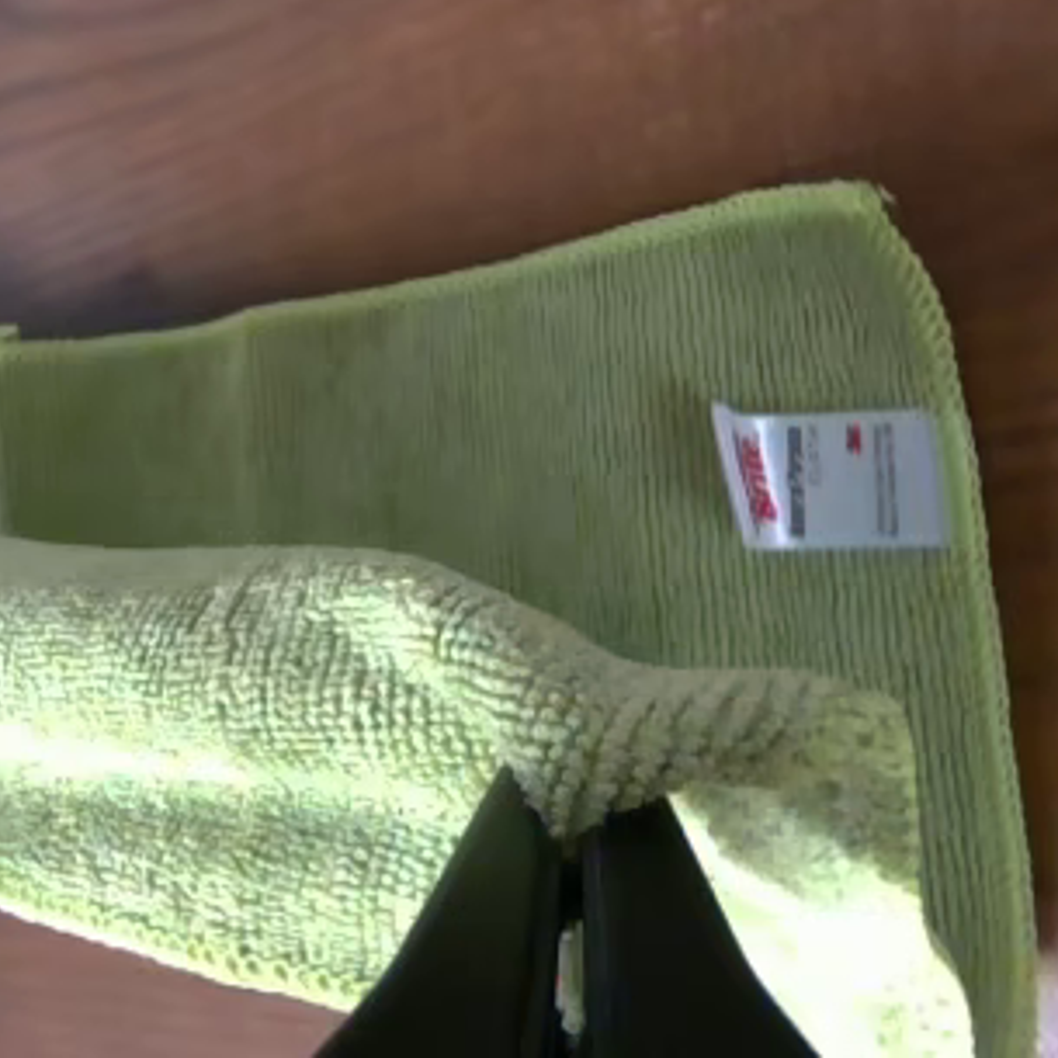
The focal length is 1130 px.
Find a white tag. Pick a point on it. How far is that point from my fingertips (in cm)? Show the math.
Where the fingertips would meet: at (563, 842), depth ≈ 9.5 cm
White tag: at (834, 470), depth ≈ 17.4 cm
Forward = object depth − fingertip depth = 17.4 − 9.5 = 7.9 cm
Right of the fingertips ≈ 4.2 cm
Down from the fingertips ≈ -2.9 cm
Straight-line distance = √(forward² + right² + down²) = √(7.9² + 4.2² + (-2.9)²) = 9.4 cm
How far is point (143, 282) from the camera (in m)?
0.26
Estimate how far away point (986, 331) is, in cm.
16.9
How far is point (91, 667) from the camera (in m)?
0.14
